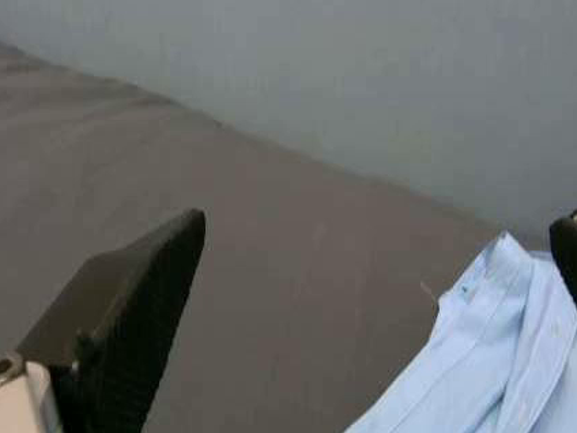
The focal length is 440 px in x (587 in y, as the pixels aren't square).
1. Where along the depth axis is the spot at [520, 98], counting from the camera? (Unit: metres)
0.677
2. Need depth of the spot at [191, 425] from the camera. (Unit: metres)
0.347
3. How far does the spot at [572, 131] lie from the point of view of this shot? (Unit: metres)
0.667
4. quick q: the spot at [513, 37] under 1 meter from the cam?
Yes
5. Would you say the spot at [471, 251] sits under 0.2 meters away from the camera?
No
